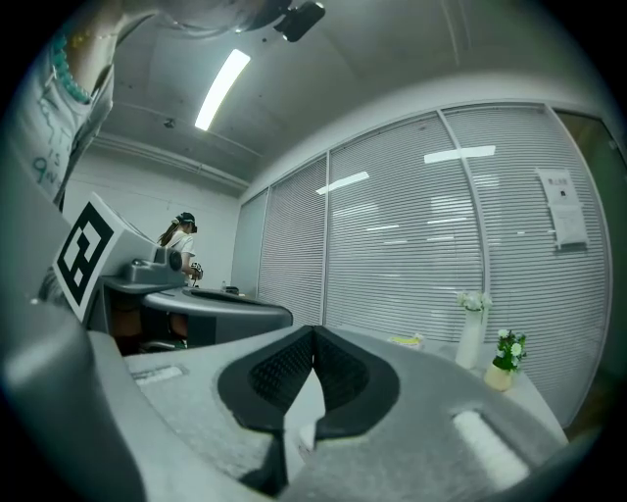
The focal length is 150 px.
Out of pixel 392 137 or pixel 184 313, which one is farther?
pixel 392 137

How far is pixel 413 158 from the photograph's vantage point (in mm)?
891

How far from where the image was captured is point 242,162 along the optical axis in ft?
9.62

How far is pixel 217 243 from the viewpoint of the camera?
263.2 centimetres

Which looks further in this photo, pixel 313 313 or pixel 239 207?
pixel 239 207

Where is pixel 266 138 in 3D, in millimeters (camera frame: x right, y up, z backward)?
(-972, 2307, -2531)

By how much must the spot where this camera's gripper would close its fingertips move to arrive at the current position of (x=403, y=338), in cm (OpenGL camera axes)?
(52.6, -46.0, -60.5)

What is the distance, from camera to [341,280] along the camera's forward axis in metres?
1.17

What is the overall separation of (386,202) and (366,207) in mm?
160

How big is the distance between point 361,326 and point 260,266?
1549mm

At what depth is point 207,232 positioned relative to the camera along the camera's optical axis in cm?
252.5

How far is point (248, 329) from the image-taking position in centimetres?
8.3

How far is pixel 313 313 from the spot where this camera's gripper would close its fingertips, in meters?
1.30

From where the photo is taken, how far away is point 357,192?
3.914ft

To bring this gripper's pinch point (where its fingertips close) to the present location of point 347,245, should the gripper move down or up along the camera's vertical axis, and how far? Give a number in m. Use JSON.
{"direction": "up", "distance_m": 0.096}

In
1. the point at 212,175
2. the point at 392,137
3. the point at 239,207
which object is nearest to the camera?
the point at 392,137

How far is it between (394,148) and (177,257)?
147.6cm

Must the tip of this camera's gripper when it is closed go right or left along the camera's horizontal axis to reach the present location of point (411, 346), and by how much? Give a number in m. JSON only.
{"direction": "right", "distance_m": 0.502}

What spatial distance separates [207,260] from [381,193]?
300.4 centimetres

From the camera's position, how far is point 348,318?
1.08 meters

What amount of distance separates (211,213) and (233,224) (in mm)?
521

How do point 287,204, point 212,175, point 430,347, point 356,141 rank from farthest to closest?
point 212,175 → point 287,204 → point 356,141 → point 430,347

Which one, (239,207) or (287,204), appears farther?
(239,207)

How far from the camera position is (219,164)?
2.61 metres

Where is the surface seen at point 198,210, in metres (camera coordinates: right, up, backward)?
(-2.310, 0.810, -2.447)

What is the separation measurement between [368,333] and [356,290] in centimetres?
32.4

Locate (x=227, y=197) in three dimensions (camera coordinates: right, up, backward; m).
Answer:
(-1.915, 1.182, -2.894)
